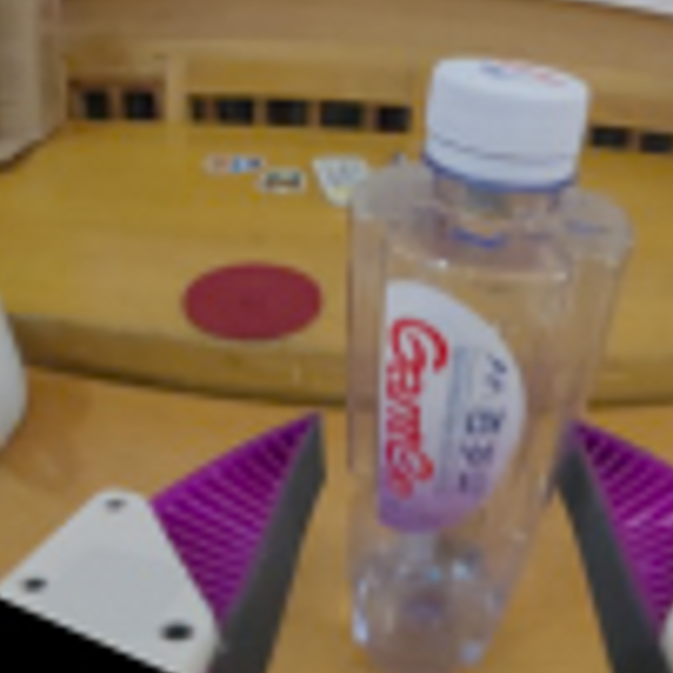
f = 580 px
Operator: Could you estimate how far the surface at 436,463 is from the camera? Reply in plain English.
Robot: The distance from the camera to the surface at 436,463 is 5.1 in.
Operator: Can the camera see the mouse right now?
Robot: No
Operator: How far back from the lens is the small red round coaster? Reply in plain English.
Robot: The distance from the camera to the small red round coaster is 14.3 in.
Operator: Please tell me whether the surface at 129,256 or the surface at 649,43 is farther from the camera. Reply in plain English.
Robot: For the surface at 129,256 versus the surface at 649,43, the deeper object is the surface at 649,43.
